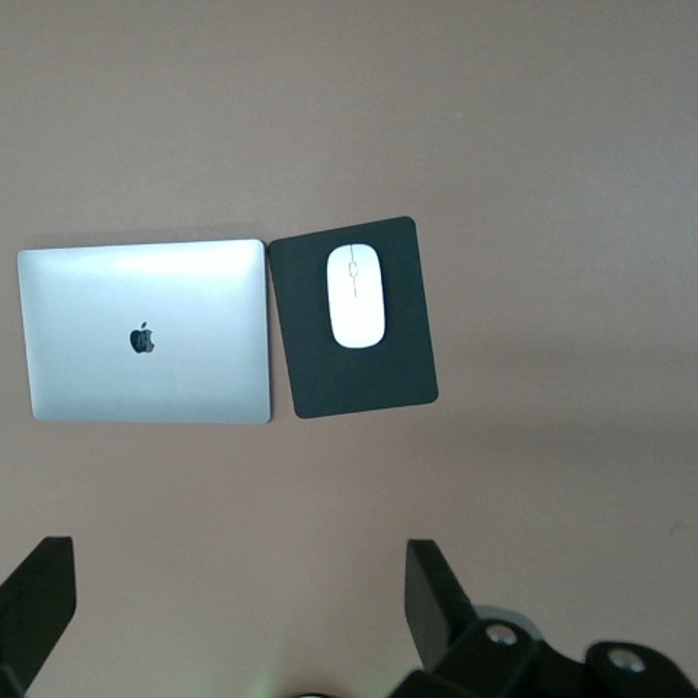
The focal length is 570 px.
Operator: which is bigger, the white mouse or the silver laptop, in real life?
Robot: the silver laptop
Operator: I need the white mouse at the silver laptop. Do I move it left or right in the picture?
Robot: left
